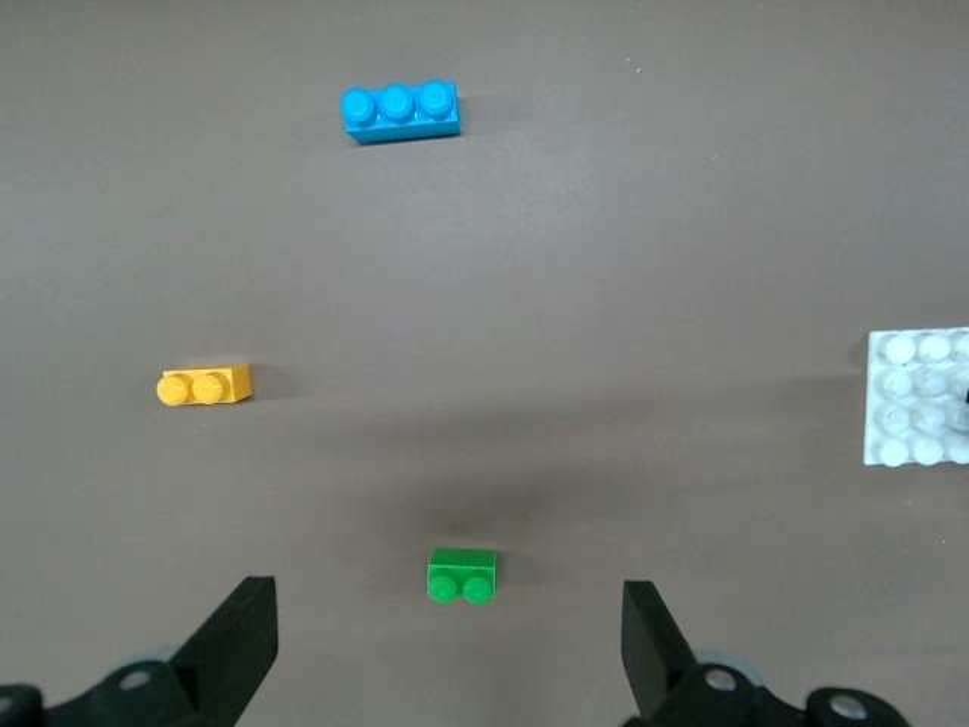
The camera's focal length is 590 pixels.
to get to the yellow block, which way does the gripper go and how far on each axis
left: 25.0 centimeters / up: 1.8 centimeters / forward: 34.9 centimeters
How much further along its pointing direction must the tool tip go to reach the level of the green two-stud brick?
approximately 36.0 centimeters
